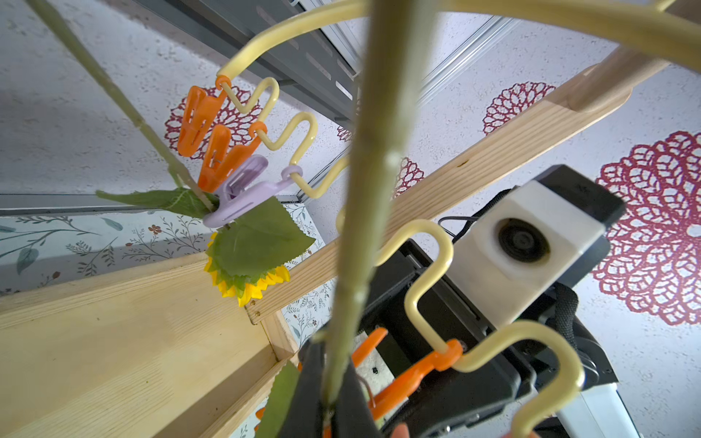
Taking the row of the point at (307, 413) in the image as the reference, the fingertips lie above it.
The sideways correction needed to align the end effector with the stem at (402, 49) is 0.4 in right.
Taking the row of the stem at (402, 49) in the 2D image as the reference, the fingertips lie below it.
